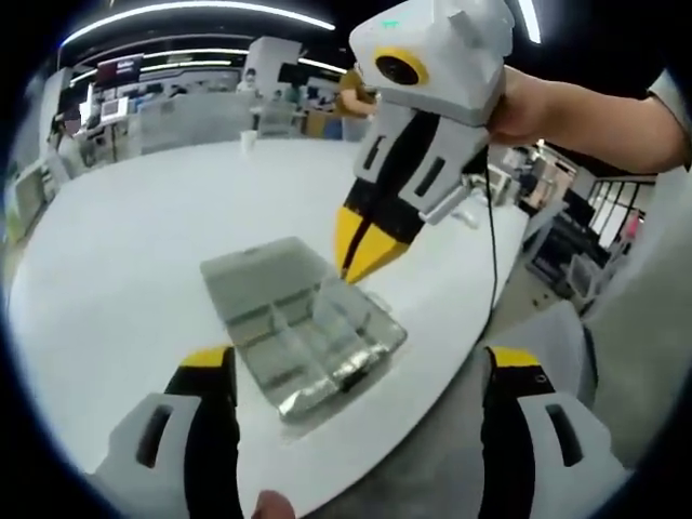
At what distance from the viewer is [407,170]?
143mm

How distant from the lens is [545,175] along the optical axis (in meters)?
3.522

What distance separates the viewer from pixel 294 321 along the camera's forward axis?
0.272 metres

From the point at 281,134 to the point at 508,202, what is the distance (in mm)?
2728

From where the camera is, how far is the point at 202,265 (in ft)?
0.860

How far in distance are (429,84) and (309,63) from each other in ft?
16.615

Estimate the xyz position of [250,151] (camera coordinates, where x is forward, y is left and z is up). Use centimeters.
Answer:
(79.1, 42.7, 40.0)

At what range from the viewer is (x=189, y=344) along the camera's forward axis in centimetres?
19.7

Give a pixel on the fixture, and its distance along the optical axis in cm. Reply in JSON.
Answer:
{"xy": [297, 324], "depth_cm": 27.0}

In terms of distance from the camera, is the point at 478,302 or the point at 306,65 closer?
the point at 478,302

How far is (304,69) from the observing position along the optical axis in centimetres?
314.7

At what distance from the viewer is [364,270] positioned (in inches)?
5.73

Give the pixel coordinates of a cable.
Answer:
(492, 228)

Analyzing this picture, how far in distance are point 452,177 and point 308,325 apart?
0.773 feet

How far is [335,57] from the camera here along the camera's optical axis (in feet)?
11.987

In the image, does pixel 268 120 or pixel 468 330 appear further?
pixel 268 120

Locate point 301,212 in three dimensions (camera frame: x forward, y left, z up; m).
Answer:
(0.492, 0.122, 0.086)

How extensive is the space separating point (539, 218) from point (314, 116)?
160.25 inches

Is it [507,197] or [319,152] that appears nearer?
[319,152]
